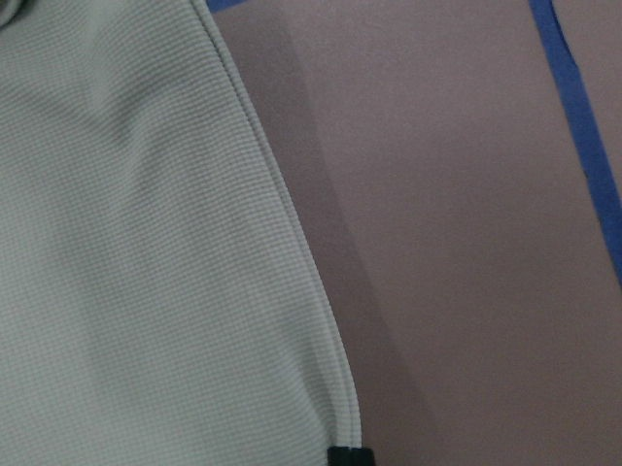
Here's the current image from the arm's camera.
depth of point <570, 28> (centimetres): 17.2
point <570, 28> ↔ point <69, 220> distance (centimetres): 21.2
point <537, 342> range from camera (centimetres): 17.2
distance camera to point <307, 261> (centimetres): 16.5
